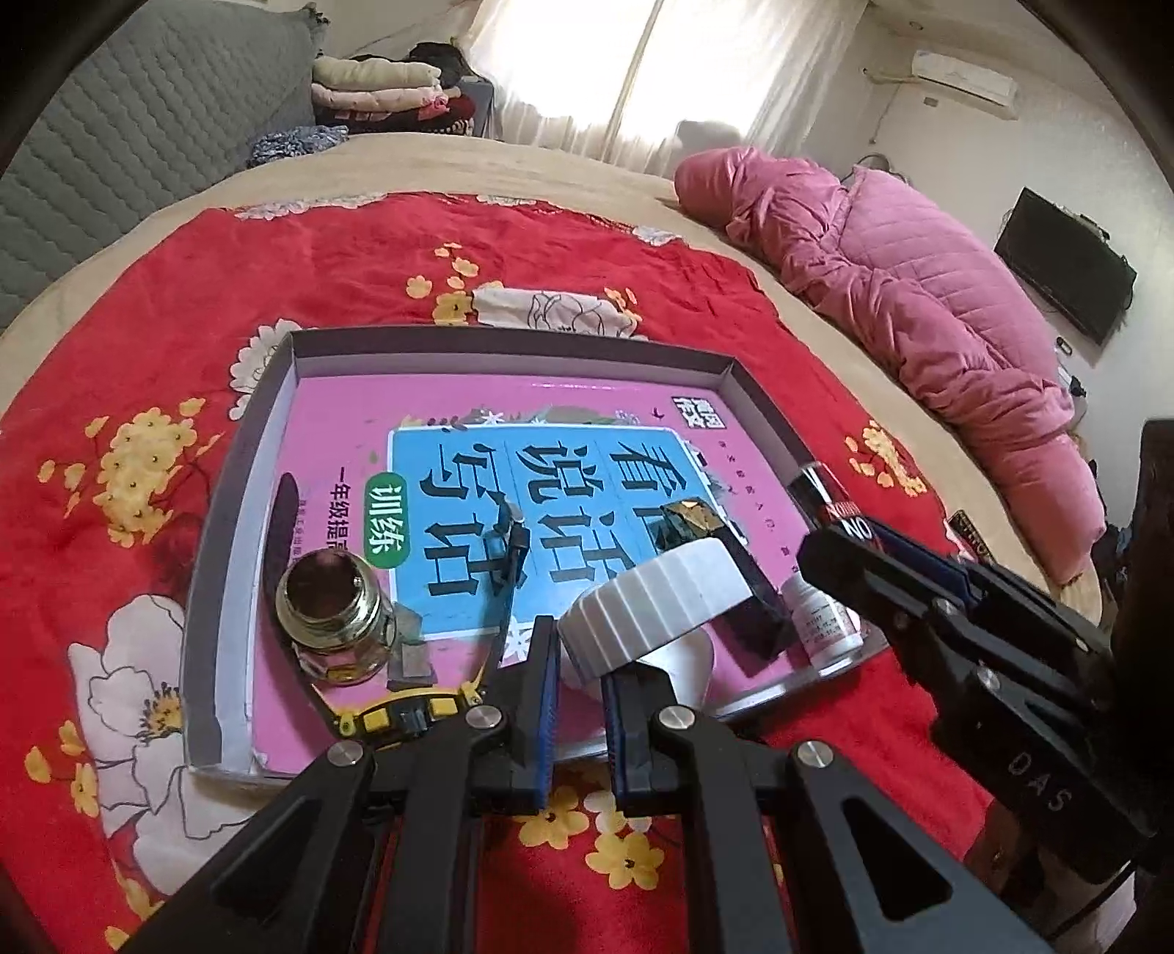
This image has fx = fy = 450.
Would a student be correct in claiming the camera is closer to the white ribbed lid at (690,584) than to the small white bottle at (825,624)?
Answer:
Yes.
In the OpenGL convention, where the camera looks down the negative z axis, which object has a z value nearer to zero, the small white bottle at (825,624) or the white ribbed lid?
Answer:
The white ribbed lid.
